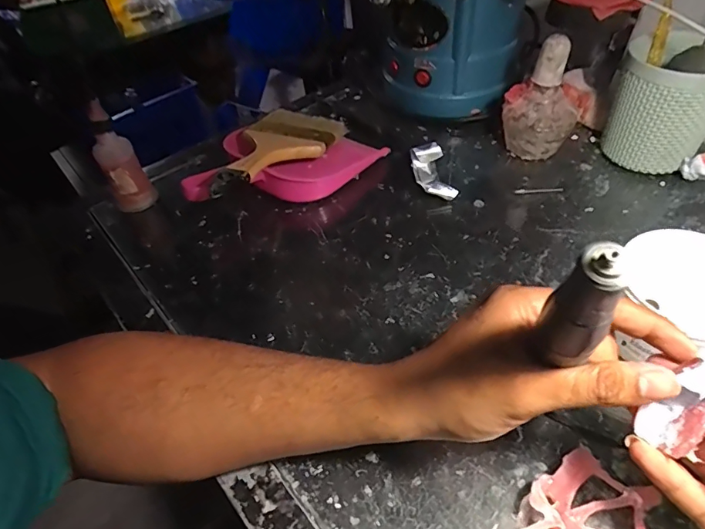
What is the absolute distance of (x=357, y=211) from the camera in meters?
0.48

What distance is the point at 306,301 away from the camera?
0.40 meters

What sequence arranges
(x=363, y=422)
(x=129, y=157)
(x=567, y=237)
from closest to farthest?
(x=363, y=422) < (x=567, y=237) < (x=129, y=157)

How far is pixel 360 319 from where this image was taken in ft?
1.24

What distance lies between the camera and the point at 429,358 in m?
0.25

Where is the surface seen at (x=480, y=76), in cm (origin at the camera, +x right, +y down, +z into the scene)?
(15.0, -21.9, 53.9)

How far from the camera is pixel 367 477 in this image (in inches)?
11.54

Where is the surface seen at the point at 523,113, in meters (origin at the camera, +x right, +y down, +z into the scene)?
(0.175, -0.155, 0.474)

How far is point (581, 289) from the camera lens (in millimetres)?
170

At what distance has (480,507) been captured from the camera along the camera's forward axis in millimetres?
279

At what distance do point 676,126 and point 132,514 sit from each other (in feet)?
4.10

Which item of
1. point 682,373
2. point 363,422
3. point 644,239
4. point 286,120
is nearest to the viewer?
point 682,373

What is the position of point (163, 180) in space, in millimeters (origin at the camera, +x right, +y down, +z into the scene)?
(-218, -96, 532)

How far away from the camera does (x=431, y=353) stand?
10.01 inches

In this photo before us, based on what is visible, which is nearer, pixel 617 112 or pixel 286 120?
pixel 617 112

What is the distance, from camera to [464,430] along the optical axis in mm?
236

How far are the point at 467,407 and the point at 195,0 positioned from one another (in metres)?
0.97

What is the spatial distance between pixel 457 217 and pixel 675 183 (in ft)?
0.73

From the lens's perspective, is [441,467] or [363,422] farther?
[441,467]

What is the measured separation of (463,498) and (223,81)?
0.81 m

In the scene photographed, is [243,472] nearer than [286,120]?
Yes

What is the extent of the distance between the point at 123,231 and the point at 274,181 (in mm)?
163

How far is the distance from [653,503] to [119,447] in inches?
12.18
